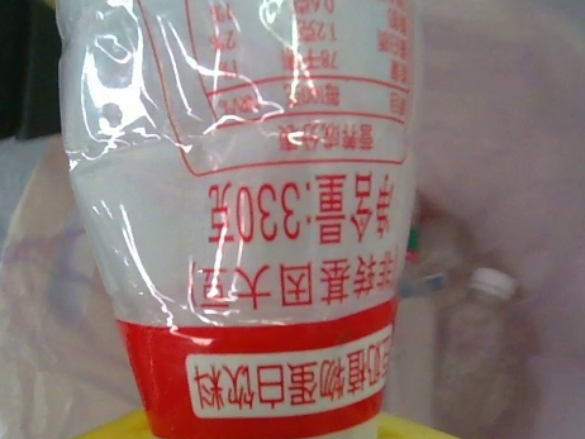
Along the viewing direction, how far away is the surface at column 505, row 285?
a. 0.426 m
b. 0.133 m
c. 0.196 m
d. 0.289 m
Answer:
a. 0.426 m
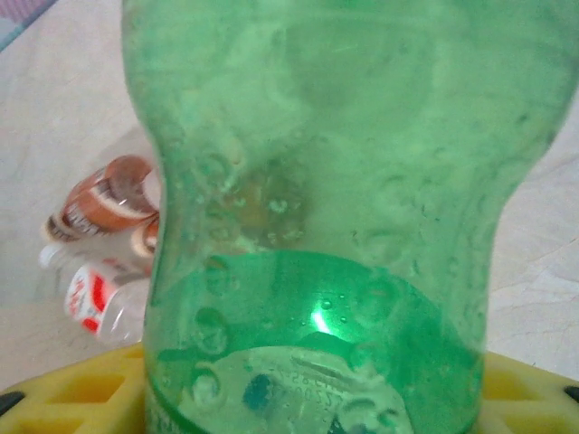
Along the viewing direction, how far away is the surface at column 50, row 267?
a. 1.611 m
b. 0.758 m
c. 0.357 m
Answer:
c. 0.357 m
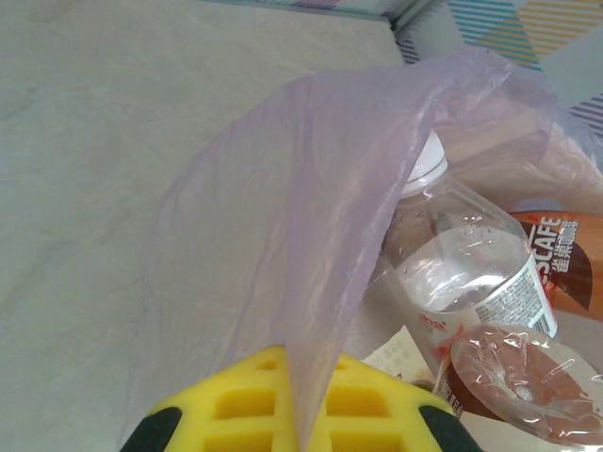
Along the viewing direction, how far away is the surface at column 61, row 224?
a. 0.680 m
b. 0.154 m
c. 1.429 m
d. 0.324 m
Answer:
d. 0.324 m
